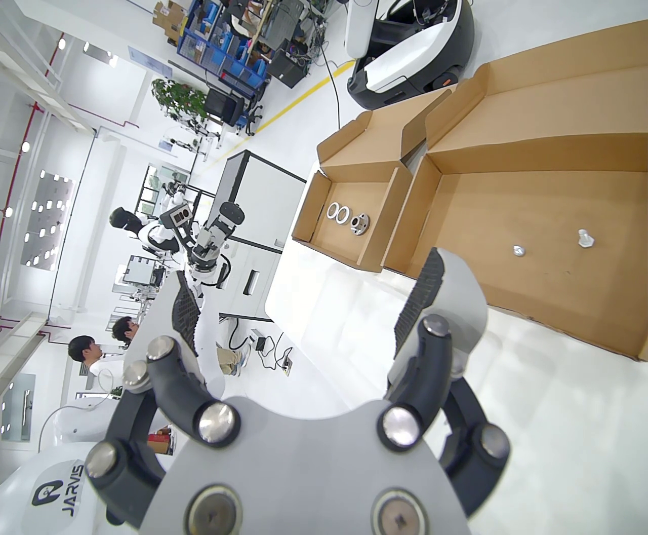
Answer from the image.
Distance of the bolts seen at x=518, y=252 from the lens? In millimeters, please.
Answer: roughly 317 mm
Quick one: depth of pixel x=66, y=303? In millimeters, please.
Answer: roughly 4949 mm
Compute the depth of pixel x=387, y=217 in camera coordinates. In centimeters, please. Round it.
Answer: roughly 47 cm
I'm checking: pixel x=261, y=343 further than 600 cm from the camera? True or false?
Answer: false
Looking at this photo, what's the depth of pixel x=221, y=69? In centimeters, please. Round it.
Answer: roughly 411 cm
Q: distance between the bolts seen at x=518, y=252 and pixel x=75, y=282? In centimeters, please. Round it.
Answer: roughly 705 cm
